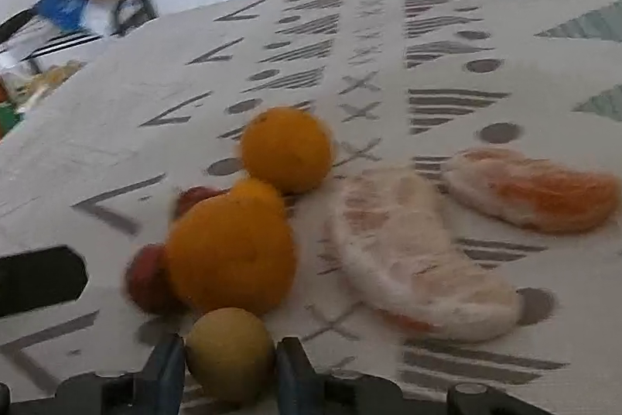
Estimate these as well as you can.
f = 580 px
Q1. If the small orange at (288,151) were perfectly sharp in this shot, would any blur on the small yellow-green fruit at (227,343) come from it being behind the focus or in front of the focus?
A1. in front of the focus

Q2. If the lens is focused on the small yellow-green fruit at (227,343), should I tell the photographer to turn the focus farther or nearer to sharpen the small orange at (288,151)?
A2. farther

